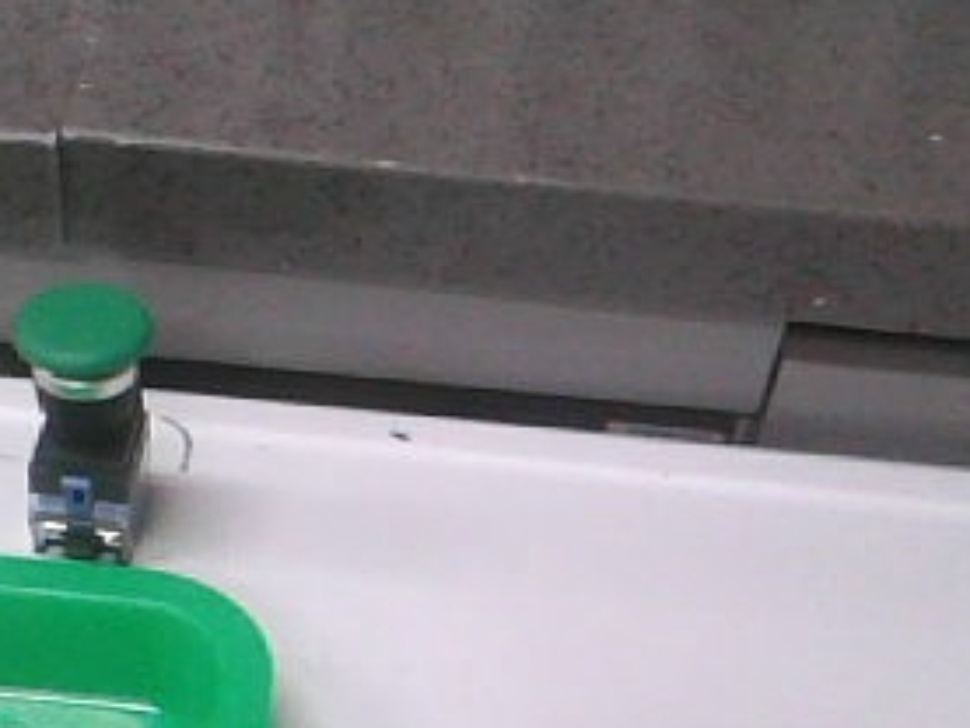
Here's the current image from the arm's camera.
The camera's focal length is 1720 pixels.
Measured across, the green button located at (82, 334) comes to 3.7 cm.
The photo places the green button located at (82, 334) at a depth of 46.8 cm.
